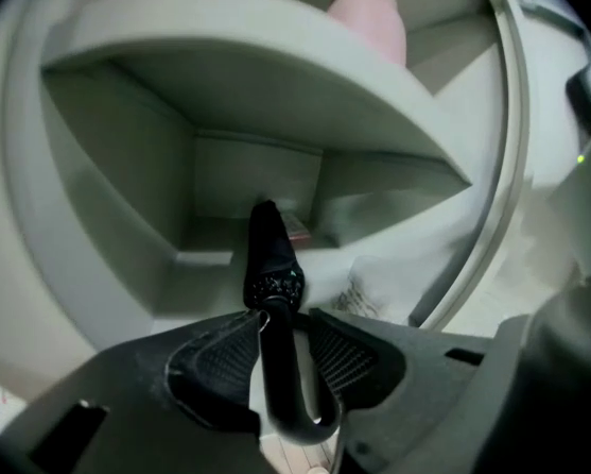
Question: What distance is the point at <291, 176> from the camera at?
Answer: Approximately 357 millimetres.

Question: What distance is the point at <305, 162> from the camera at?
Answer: Approximately 348 millimetres.

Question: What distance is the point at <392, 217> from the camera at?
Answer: Approximately 234 millimetres.

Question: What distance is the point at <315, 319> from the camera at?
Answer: Approximately 92 millimetres.

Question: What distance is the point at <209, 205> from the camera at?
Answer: Approximately 323 millimetres.

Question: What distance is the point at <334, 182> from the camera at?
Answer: Approximately 333 millimetres.

